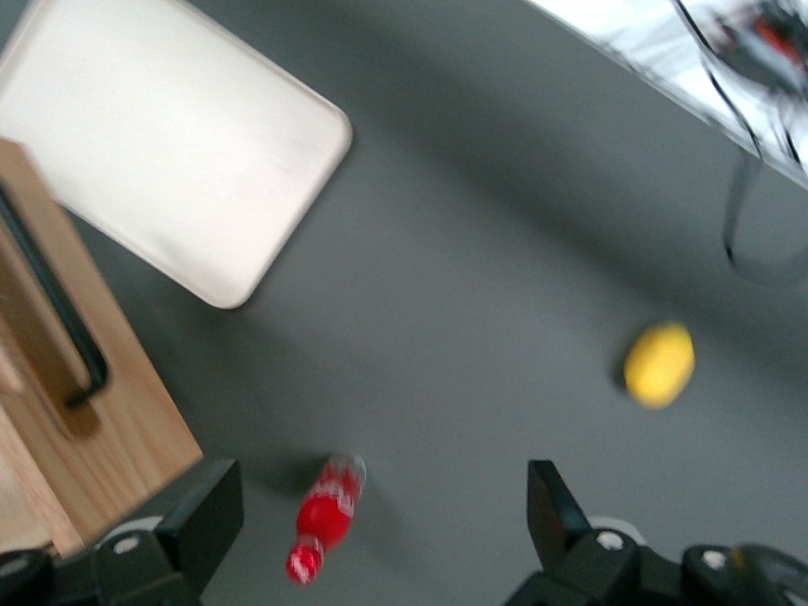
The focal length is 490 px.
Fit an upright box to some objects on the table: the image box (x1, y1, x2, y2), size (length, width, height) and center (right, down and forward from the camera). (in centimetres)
1. red bottle: [287, 454, 366, 585]; [4.8, 3.6, 19.2]; [-7.3, 20.6, 49.3] cm
2. yellow lemon: [624, 322, 696, 409]; [9.6, 6.4, 4.3]; [28.4, 6.6, 53.8] cm

